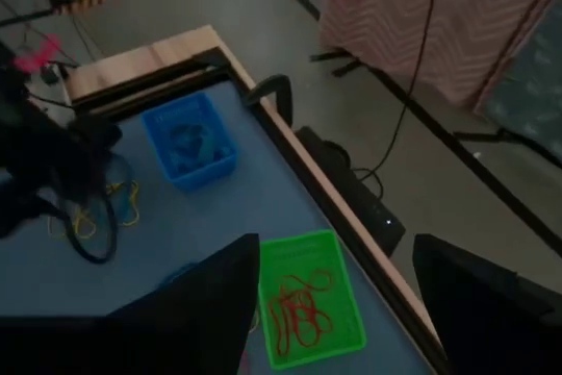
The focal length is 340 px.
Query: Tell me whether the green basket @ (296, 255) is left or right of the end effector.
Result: left
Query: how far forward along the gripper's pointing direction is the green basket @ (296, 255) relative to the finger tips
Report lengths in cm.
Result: 32 cm
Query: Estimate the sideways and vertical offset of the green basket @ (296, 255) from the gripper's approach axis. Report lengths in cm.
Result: 3 cm left and 20 cm down
